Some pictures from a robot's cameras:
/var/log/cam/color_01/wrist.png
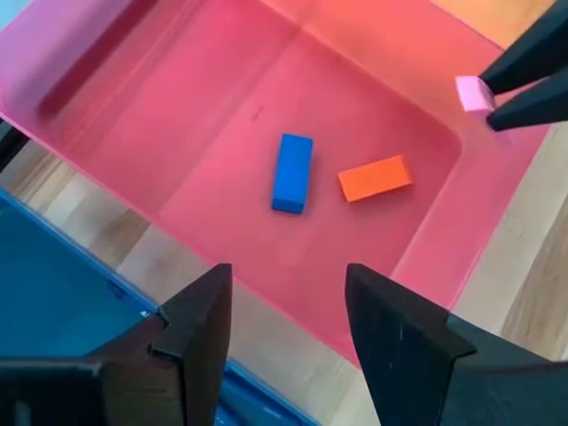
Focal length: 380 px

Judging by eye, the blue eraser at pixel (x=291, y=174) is 24.3 centimetres from the camera.
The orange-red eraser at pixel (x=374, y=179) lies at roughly 25.1 centimetres from the camera.
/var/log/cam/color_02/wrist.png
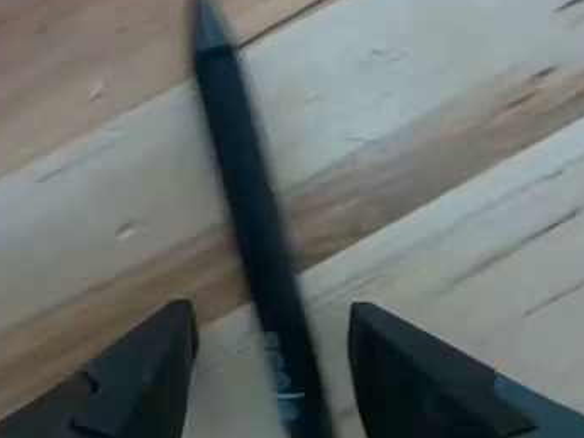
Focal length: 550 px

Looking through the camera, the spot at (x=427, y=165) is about 11.2 centimetres away.
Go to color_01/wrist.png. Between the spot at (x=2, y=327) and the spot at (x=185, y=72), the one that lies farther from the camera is the spot at (x=185, y=72).
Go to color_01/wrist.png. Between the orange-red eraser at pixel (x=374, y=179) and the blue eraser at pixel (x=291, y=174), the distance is 5.4 centimetres.
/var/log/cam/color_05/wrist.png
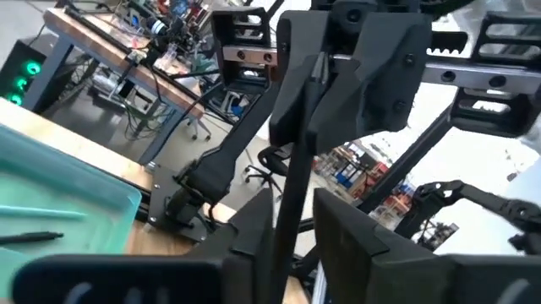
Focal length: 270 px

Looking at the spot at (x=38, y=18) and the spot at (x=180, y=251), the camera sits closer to the spot at (x=180, y=251).
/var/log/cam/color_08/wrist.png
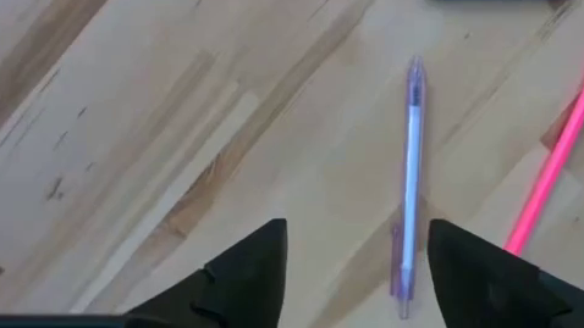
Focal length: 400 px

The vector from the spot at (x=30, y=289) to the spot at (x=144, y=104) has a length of 11.6 centimetres.
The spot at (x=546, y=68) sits 21.2 centimetres from the camera.
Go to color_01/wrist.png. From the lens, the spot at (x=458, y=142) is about 27.5 centimetres away.
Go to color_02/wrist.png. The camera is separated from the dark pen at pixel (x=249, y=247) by 10.5 centimetres.
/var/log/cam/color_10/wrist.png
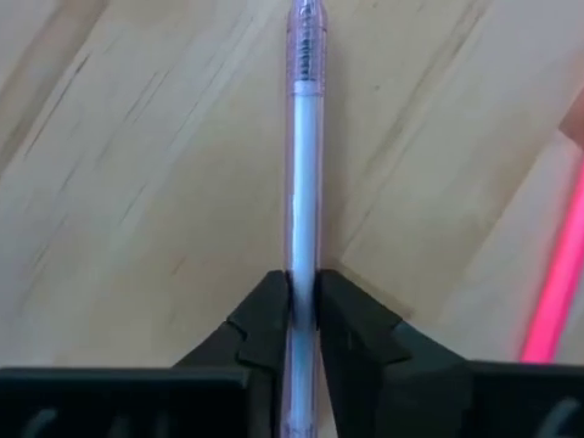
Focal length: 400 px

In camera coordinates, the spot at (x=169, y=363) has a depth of 9.4 centimetres.
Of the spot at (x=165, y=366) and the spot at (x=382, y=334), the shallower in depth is the spot at (x=382, y=334).
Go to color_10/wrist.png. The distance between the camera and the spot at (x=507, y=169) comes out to 10.5 centimetres.
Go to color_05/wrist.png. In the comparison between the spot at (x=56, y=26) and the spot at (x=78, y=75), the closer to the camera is the spot at (x=56, y=26).
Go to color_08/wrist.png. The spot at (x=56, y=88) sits 20.6 centimetres from the camera.
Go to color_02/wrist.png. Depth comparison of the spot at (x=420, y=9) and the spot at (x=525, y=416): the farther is the spot at (x=420, y=9).
